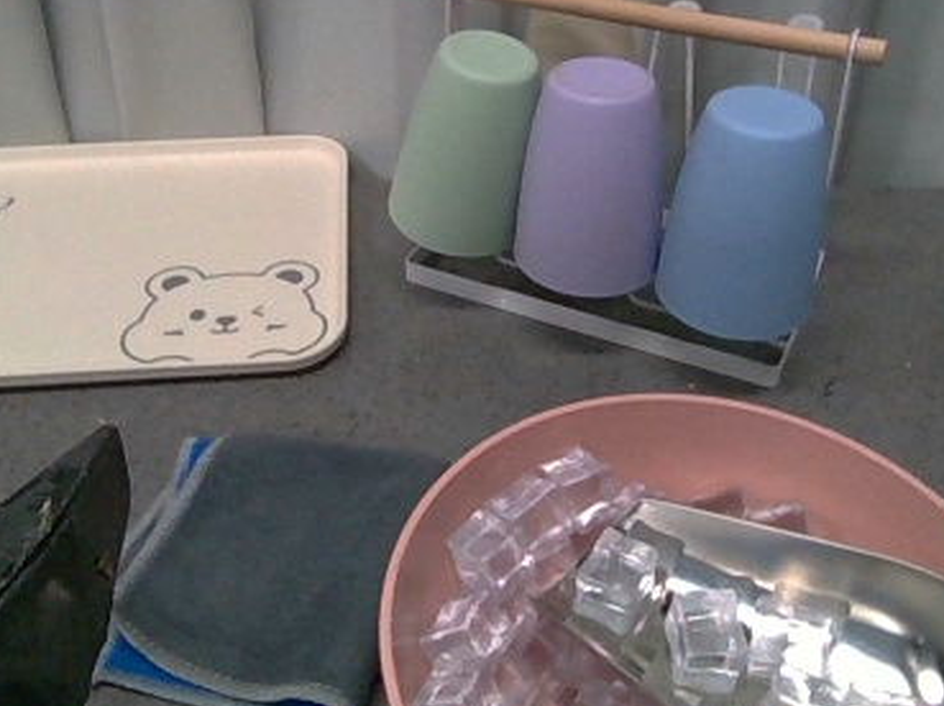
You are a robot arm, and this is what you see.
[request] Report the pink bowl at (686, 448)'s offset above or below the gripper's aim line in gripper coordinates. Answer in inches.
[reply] down by 8 inches
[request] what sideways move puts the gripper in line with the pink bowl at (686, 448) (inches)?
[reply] right by 3 inches
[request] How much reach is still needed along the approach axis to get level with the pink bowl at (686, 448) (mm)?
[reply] approx. 220 millimetres
